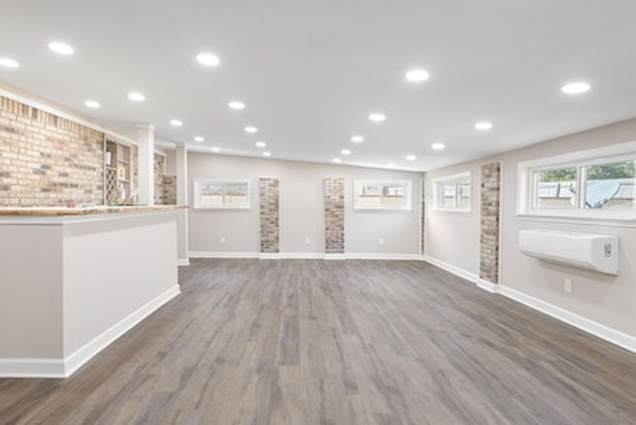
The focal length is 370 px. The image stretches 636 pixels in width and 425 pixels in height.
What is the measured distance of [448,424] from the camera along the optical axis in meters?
2.24

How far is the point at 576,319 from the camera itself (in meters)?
4.26

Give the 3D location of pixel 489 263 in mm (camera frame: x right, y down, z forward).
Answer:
(2647, 801, 6018)

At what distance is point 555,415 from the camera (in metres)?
2.41

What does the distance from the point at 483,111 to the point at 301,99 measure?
5.57ft

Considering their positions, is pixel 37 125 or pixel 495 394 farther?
pixel 37 125

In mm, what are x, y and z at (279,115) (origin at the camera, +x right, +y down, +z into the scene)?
(-459, -1108, 4170)

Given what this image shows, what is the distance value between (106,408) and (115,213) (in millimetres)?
1682

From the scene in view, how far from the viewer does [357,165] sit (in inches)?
352

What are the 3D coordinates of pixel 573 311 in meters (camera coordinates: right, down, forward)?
(2.79, 1.08, 4.33)

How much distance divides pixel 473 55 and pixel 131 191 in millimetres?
6129

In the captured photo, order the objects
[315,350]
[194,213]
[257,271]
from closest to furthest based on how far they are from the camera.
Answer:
[315,350] < [257,271] < [194,213]

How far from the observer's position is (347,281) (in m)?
6.40

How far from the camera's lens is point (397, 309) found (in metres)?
4.70

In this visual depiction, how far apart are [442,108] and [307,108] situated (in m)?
1.30

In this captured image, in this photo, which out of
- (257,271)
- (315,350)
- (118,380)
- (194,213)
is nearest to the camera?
(118,380)

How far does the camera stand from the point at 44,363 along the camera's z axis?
2.56m

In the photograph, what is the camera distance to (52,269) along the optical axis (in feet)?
8.32

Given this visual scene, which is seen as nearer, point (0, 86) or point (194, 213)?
point (0, 86)

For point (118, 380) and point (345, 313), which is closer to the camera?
point (118, 380)

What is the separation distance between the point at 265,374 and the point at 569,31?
2.84m

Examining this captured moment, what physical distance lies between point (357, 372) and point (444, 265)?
5526 millimetres

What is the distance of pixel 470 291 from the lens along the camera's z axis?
5.84 meters
